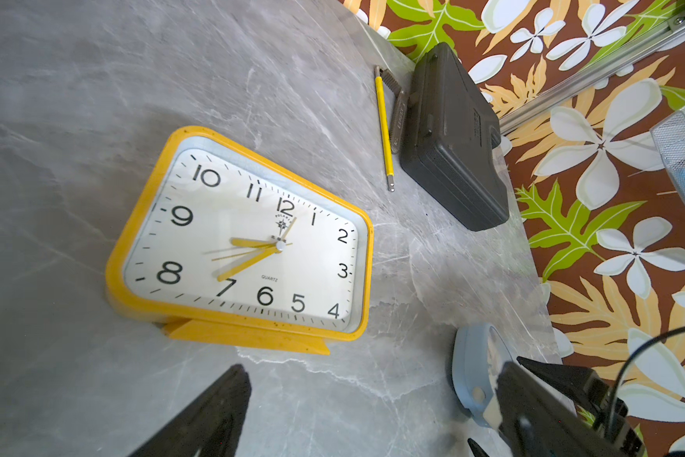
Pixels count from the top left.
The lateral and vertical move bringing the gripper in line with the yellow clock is 3.1 inches to the left and 0.1 inches up.
